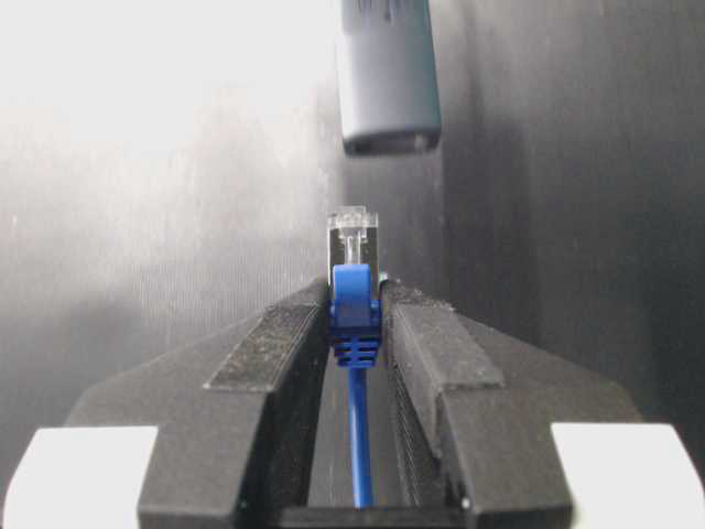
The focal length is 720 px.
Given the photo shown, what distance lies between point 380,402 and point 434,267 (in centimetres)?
4.7

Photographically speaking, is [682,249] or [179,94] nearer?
[682,249]

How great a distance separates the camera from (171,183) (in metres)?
0.26

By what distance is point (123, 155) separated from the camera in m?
0.26

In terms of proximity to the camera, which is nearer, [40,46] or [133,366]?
[133,366]

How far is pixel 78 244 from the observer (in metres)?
0.25

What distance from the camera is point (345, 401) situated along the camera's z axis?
226mm

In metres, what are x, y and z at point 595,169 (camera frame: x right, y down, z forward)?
(0.082, -0.035, 0.237)

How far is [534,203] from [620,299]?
0.135 ft

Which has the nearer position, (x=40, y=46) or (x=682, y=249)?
(x=682, y=249)

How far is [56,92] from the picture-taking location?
27.3 centimetres

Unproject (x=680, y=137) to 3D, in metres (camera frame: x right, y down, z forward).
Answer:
(0.110, -0.046, 0.237)

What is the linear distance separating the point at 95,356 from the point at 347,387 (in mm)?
87

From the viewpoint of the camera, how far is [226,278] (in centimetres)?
24.3

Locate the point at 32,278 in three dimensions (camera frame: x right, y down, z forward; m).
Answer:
(-0.111, 0.001, 0.252)

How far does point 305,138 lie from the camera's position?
0.25 metres

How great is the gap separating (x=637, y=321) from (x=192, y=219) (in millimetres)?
151

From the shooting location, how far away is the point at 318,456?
0.22 metres

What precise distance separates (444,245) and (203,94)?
10.7 cm

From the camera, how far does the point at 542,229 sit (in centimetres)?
23.4

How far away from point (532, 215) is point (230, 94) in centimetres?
11.7
